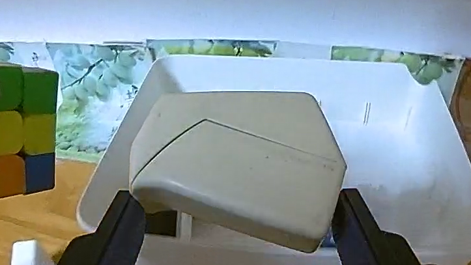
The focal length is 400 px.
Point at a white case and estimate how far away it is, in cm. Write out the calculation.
Location: (240, 165)
Edges: (139, 129), (343, 183)
Span in the image = sqrt((343 - 139)^2 + (183 - 129)^2) = 211 px
Physical span: about 6.1 cm
Depth = focal length * physical span / span in the image = 400 * 6.1 / 211 = 11.6 cm
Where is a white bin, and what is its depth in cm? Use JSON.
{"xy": [449, 207], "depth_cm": 31.7}
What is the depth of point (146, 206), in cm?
11.2
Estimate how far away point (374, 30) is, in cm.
41.4
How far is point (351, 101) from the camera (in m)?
0.455
